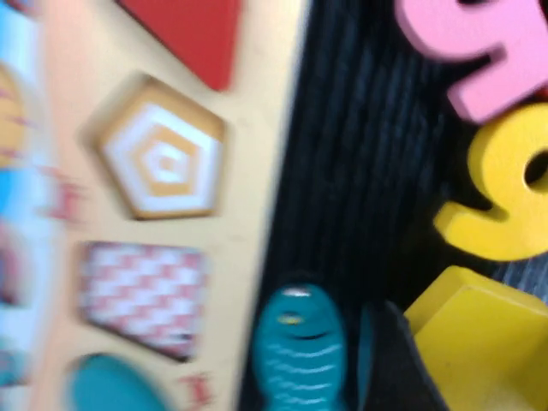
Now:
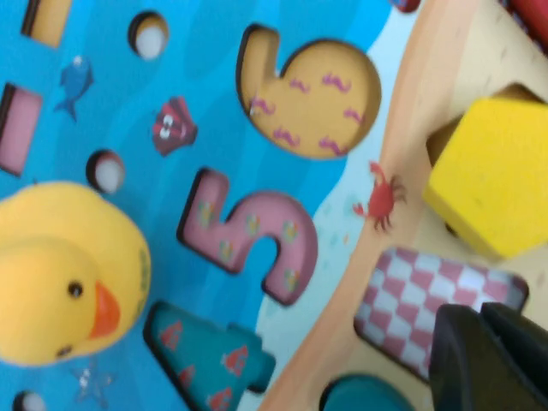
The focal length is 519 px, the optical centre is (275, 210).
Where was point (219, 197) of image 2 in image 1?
out of view
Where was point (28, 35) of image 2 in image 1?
out of view
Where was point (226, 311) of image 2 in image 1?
out of view
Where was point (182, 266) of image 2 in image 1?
out of view
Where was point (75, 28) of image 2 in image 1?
out of view
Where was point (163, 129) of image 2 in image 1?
out of view
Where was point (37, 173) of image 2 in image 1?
out of view
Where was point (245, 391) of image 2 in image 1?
out of view
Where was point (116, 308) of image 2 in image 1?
out of view
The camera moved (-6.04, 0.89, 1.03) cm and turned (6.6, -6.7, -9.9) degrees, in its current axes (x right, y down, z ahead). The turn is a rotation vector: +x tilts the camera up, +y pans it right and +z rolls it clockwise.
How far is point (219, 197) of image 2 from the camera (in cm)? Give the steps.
Same point in image 1: out of view, so can't triangulate
Depth by eye ≈ 12.4 cm
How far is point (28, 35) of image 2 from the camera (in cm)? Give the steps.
Same point in image 1: out of view, so can't triangulate
Depth by eye ≈ 13.4 cm
